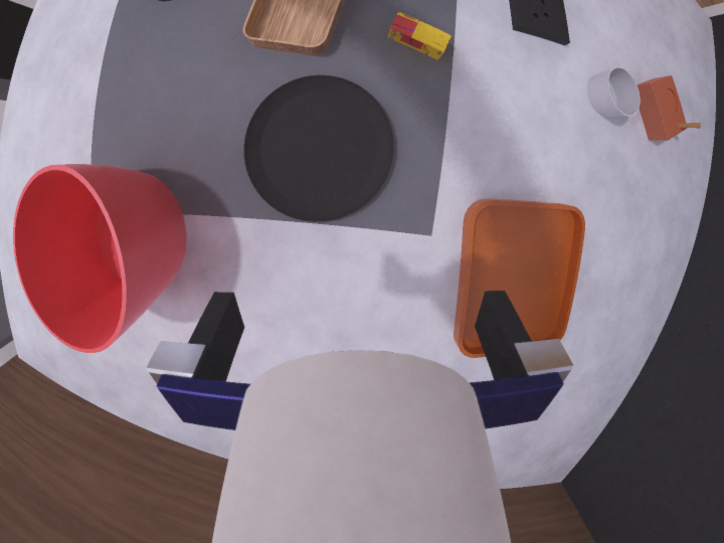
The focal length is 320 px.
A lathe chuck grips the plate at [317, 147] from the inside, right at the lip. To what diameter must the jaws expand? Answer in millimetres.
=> about 139 millimeters
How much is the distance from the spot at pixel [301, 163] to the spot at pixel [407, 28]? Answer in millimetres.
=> about 165 millimeters
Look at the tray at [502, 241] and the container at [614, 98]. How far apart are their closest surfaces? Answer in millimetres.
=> about 126 millimeters
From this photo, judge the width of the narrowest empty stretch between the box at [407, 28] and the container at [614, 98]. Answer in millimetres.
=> about 182 millimeters
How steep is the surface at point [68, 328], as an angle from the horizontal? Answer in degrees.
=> about 88°
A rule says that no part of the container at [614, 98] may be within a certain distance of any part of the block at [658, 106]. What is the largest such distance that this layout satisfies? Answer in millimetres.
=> about 40 millimeters
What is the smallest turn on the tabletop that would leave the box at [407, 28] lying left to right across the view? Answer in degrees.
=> about 23°
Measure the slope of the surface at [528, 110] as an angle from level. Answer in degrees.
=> about 0°
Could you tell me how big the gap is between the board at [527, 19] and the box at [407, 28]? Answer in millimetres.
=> about 88 millimeters
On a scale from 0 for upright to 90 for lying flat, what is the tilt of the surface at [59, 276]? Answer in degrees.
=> about 5°
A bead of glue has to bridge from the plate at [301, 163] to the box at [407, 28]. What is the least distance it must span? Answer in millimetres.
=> about 62 millimeters
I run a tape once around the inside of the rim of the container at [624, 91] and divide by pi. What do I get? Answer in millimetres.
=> about 56 millimeters
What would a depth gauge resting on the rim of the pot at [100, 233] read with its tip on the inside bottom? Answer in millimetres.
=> about 121 millimeters
